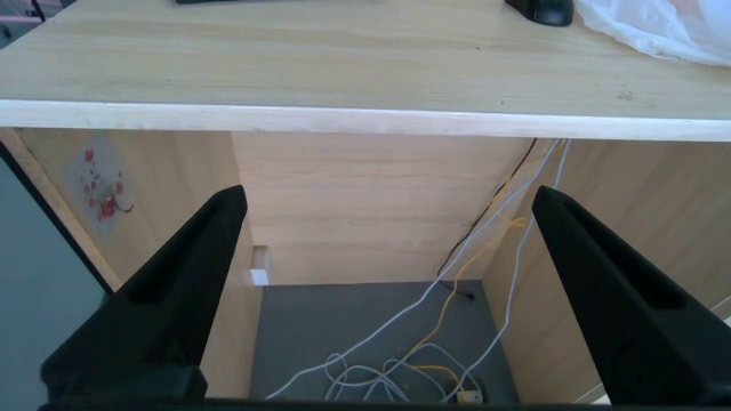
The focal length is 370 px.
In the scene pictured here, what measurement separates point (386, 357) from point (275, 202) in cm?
54.6

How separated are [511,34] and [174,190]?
1.436ft

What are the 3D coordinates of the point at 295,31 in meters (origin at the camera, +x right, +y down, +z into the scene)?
(-0.057, -0.162, 0.323)

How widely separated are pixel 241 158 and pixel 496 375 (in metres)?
0.916

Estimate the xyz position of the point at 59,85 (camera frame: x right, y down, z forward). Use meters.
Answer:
(-0.195, -0.087, 0.241)

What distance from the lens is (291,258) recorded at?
110.7cm

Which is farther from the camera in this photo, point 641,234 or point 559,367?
point 559,367

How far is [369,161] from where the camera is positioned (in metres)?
0.870

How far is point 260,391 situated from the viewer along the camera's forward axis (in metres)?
1.009

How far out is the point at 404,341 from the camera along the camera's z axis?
110.9 centimetres

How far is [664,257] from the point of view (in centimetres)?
60.9

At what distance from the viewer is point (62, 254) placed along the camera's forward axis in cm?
33.0

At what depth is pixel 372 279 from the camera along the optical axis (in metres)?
1.213

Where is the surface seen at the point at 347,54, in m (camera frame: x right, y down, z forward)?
(-0.011, -0.131, 0.298)

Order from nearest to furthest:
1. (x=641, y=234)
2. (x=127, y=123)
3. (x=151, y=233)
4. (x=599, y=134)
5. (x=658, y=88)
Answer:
(x=127, y=123), (x=599, y=134), (x=658, y=88), (x=151, y=233), (x=641, y=234)

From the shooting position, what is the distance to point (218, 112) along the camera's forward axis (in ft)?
0.767

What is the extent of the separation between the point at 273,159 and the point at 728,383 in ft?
2.692

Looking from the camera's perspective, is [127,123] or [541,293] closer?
[127,123]

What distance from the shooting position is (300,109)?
0.237 meters

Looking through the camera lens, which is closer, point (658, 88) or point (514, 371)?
point (658, 88)

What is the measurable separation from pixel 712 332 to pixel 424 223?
38.03 inches

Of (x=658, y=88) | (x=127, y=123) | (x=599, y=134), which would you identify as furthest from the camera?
(x=658, y=88)

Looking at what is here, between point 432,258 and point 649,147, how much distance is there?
640mm
